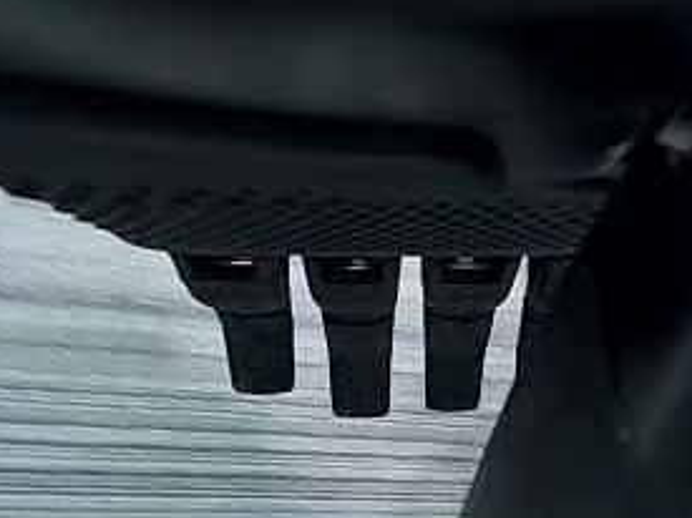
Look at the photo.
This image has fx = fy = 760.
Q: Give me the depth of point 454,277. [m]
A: 0.130 m
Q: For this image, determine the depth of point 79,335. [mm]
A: 562 mm
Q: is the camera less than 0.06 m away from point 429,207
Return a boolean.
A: false
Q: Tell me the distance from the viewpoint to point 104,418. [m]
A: 0.538 m
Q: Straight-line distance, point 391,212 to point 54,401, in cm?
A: 50.8 cm
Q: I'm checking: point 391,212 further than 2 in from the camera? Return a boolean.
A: true
